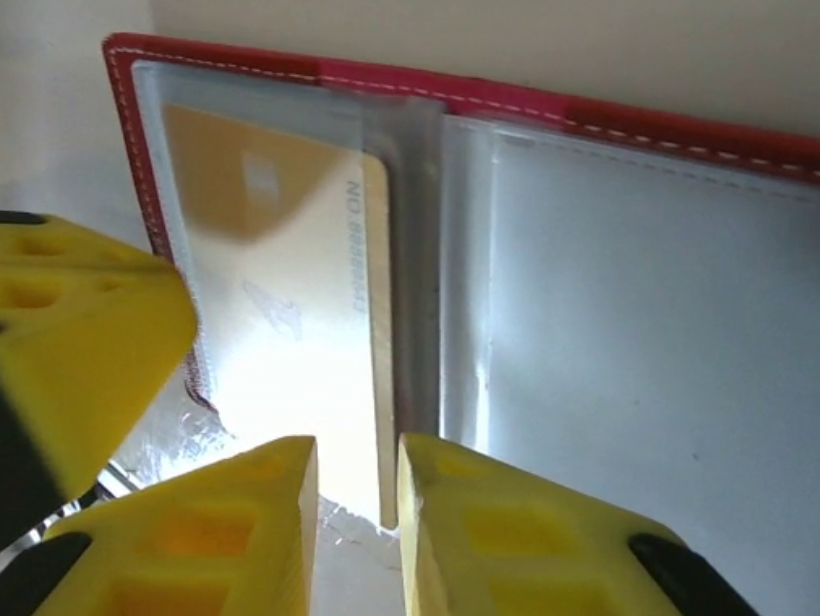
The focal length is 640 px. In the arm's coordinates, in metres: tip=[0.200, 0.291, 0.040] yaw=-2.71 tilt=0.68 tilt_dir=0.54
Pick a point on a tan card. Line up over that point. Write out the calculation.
Tan card: at (286, 213)
Spot straight below the gripper: (459, 366)
Offset right in the picture ~ -0.036 m
Offset up in the picture ~ 0.020 m
Picture right, in the arm's axes = (cos(yaw), sin(yaw)) = (cos(-2.71), sin(-2.71)) = (-0.908, -0.418)
Picture up, in the arm's axes = (-sin(yaw), cos(yaw)) = (0.418, -0.908)
Move = offset right * picture right + offset up * picture up = -0.036 * (-0.908, -0.418) + 0.020 * (0.418, -0.908) = (0.041, -0.003) m
New position = tip + move = (0.200, 0.291) + (0.041, -0.003) = (0.241, 0.288) m
Length of the move = sqrt(0.041**2 + (-0.003)**2) = 0.041 m
Already lined up (within 0.02 m)? 0.041 >= 0.02, so no
